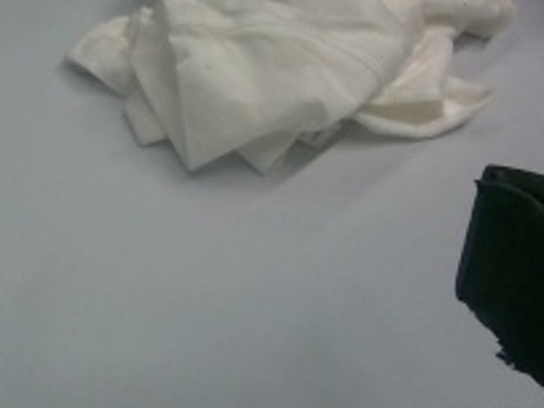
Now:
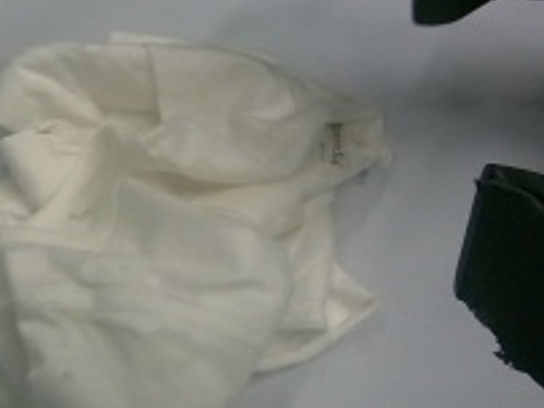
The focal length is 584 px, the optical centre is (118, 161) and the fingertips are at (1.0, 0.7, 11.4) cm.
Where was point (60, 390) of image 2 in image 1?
[202, 76]
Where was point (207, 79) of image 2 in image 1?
out of view
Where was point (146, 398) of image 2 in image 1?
[275, 83]
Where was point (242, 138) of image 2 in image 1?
out of view
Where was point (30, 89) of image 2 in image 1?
out of view
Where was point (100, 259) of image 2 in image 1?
out of view
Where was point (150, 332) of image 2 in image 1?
[282, 37]
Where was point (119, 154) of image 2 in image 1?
out of view
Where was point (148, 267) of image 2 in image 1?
[282, 6]
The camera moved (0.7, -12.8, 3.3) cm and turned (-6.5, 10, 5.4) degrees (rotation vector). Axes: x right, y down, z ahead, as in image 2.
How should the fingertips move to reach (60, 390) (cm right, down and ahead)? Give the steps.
Match in image 1: (202, 76)
Lens distortion: small
With the camera's turn undone = (202, 76) rotated by (6.5, -10, -5.4) degrees = (89, 5)
Disparity in y = 5 - 390 = -385 px
Pixels from centre = 5 - 161 = -156 px
Depth = (focal length * move down - pixels from centre * move ahead) / disparity = (584 * (-12.8) - (-156) * 3.3) / (-385) = (-7475.2 - (-514.8)) / (-385) = -6960.4 / (-385) = 18.1 cm
Right of the camera = (x - centre x) * depth / focal length = (60 - 118) * 18.1 / 584 = -1.8 cm
Down from the camera = (y - centre y) * depth / focal length = (390 - 161) * 18.1 / 584 = 7.1 cm
From the fingertips = (right, down, depth) - fingertips = (-1.8, 7.1, 18.1) - (1.0, 0.7, 11.4) = (-2.8, 6.4, 6.7) cm
Between the fingers? no
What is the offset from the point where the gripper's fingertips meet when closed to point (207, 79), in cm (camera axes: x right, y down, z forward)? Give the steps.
Match in image 1: out of view, so can't triangulate
Depth ~ 28.0 cm
Right of the camera = (x - centre x) * depth / focal length = (207 - 118) * 28.0 / 584 = 4.3 cm
Down from the camera = (y - centre y) * depth / focal length = (79 - 161) * 28.0 / 584 = -3.9 cm
From the fingertips = (right, down, depth) - fingertips = (4.3, -3.9, 28.0) - (1.0, 0.7, 11.4) = (3.3, -4.6, 16.6) cm
Between the fingers? no
